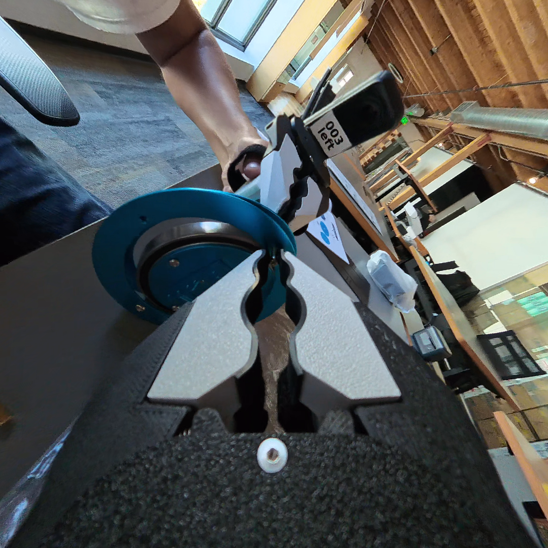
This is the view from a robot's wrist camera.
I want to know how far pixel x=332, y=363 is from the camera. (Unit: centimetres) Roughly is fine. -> 7
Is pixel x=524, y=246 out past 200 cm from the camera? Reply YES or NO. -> YES
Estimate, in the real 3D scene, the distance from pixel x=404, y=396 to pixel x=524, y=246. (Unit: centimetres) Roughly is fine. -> 664
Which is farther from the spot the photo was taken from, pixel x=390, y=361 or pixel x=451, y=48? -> pixel x=451, y=48
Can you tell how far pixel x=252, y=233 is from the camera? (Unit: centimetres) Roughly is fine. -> 14
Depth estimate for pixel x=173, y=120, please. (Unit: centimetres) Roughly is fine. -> 198
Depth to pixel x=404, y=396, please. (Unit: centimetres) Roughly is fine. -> 6
